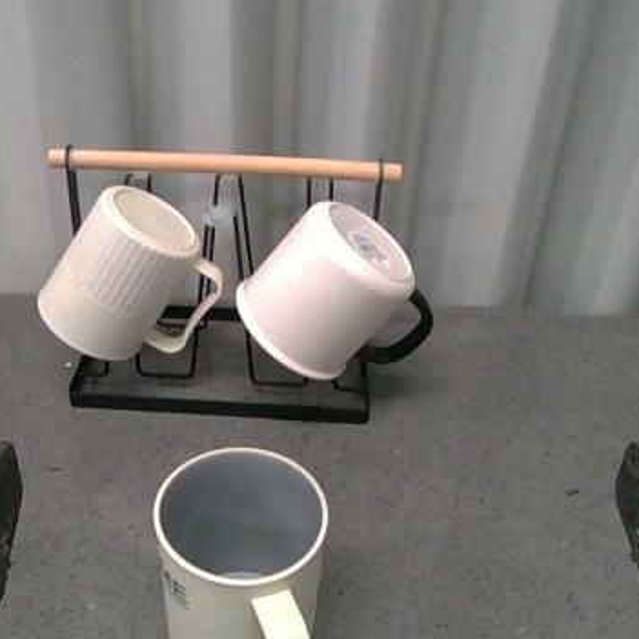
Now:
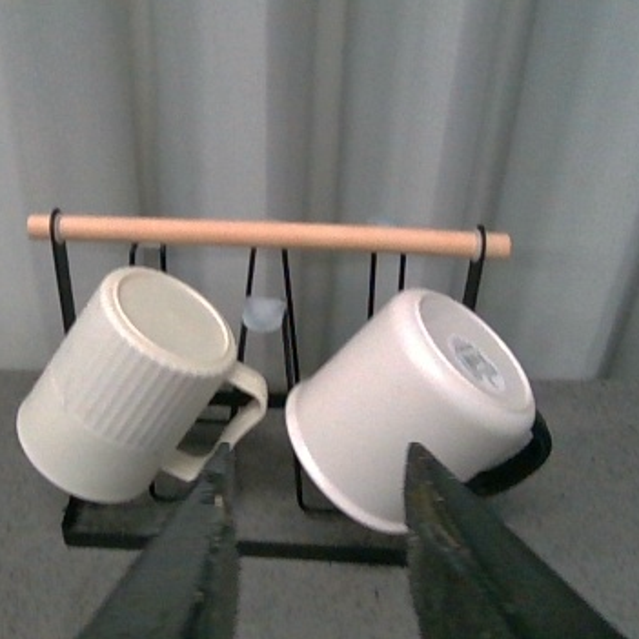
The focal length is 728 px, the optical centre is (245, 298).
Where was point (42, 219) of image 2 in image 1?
[59, 152]
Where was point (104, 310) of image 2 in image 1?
[104, 209]
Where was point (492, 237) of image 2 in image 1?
[388, 166]
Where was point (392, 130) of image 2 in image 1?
[331, 98]
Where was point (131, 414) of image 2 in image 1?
[122, 284]
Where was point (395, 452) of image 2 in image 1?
[309, 310]
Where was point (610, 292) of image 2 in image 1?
[509, 231]
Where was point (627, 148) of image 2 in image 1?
[512, 112]
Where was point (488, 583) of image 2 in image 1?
on the gripper
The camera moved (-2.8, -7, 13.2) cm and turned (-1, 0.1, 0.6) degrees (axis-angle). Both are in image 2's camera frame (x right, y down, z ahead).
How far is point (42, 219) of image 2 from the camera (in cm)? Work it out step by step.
In image 1: (59, 152)
Lens distortion: small
With the camera's turn undone = (59, 152) rotated by (1, -0.1, -0.6) degrees = (55, 141)
Shift in y = 141 - 219 = -78 px
Pixels from centre = 141 - 298 = -157 px
Depth = (focal length * move down - pixels from centre * move ahead) / shift = (728 * (-7) - (-157) * 13.2) / (-78) = (-5096 - (-2072.4)) / (-78) = -3023.6 / (-78) = 38.8 cm
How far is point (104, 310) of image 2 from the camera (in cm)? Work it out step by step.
In image 1: (104, 209)
Lens distortion: small
With the camera's turn undone = (104, 209) rotated by (1, -0.1, -0.6) degrees = (101, 198)
Shift in y = 198 - 310 = -112 px
Pixels from centre = 198 - 298 = -100 px
Depth = (focal length * move down - pixels from centre * move ahead) / shift = (728 * (-7) - (-100) * 13.2) / (-112) = (-5096 - (-1320)) / (-112) = -3776 / (-112) = 33.7 cm
